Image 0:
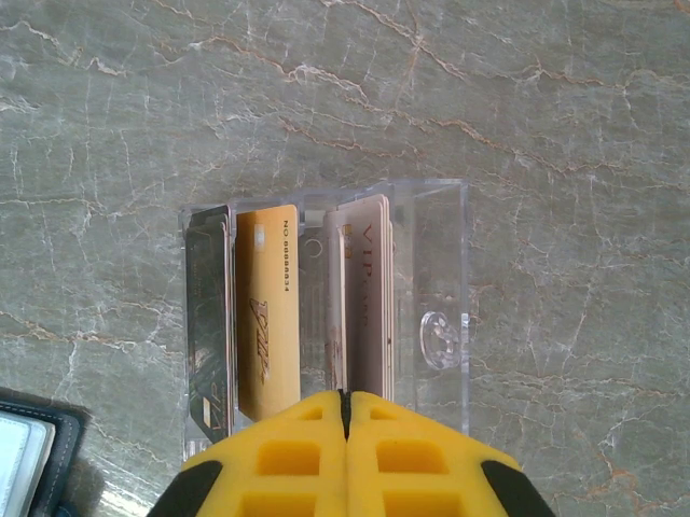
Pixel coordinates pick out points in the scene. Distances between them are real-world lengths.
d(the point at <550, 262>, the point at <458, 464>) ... 19.7 centimeters.
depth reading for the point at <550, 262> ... 23.2 centimeters.
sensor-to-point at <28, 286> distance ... 19.5 centimeters.
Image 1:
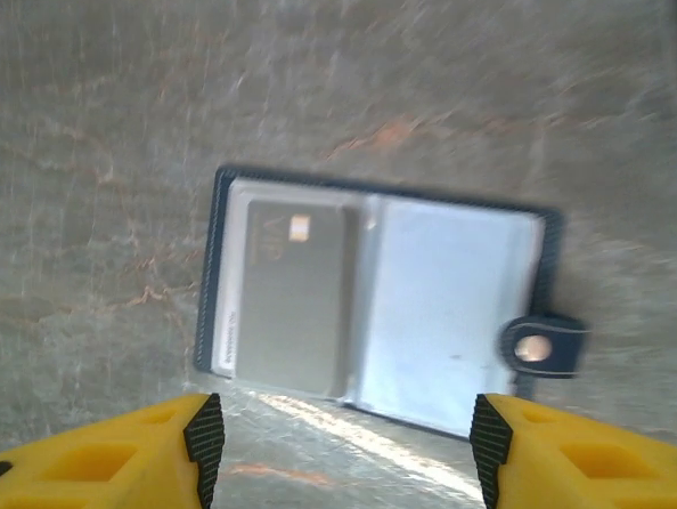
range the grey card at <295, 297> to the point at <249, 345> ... 3.4 centimeters.
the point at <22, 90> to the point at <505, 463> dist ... 30.8 centimeters.
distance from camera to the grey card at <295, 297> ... 20.5 centimeters.
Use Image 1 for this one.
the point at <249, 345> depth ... 21.3 centimeters.
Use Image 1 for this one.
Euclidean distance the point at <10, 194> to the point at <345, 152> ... 20.8 centimeters.
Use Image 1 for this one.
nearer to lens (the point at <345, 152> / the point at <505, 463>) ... The point at <505, 463>.
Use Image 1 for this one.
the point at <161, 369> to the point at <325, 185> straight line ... 13.4 centimeters.
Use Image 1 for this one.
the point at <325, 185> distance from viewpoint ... 20.8 centimeters.
